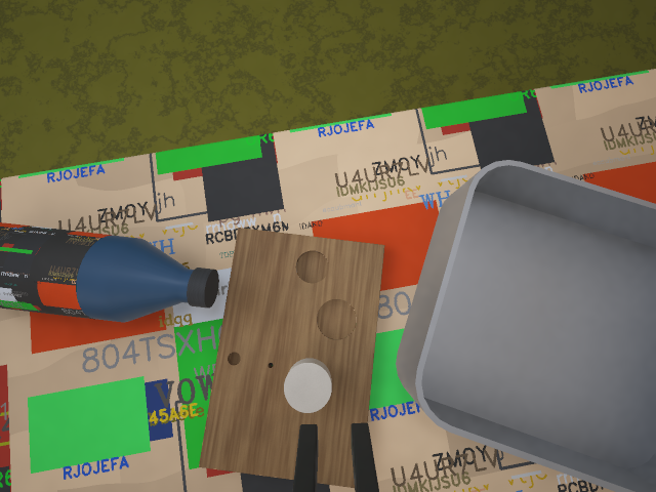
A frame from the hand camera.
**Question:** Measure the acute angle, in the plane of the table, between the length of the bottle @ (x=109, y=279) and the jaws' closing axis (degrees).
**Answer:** ~8 deg

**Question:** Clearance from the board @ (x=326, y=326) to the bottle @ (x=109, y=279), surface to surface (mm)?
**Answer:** ~11 millimeters

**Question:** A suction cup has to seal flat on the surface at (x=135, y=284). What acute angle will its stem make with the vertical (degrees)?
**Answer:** ~27 deg

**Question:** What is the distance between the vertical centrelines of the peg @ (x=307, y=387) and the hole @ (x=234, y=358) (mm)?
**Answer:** ~64 millimeters

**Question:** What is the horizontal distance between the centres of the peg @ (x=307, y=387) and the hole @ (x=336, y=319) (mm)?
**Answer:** ~54 millimeters

